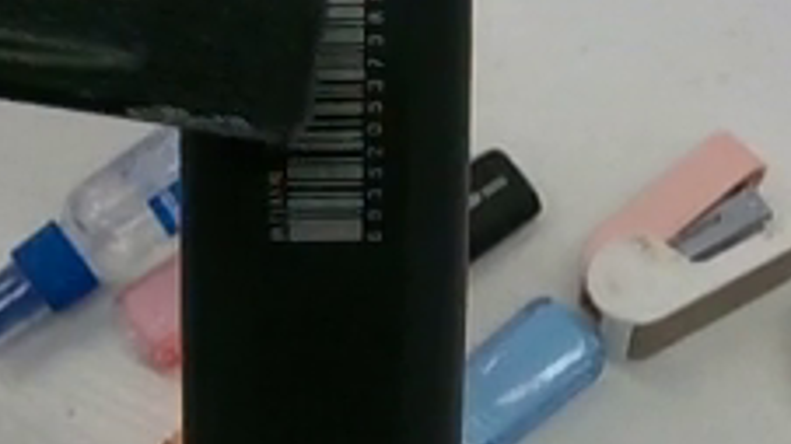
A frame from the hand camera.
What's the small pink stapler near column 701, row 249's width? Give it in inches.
1.5 in wide.
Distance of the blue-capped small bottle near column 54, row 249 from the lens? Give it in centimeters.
It's 38.3 cm away.
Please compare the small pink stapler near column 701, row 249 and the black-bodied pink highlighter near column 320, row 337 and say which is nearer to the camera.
The black-bodied pink highlighter sits closer.
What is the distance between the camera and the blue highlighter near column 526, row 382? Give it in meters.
Roughly 0.366 m from the viewpoint.
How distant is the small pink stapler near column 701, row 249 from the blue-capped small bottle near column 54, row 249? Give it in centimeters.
About 17.6 cm apart.
